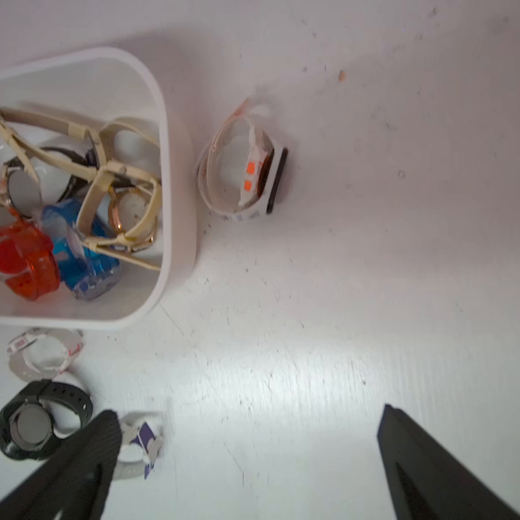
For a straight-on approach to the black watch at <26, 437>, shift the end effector 20.4 cm to the left and 15.7 cm down.
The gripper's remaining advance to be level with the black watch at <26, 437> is 9.9 cm.
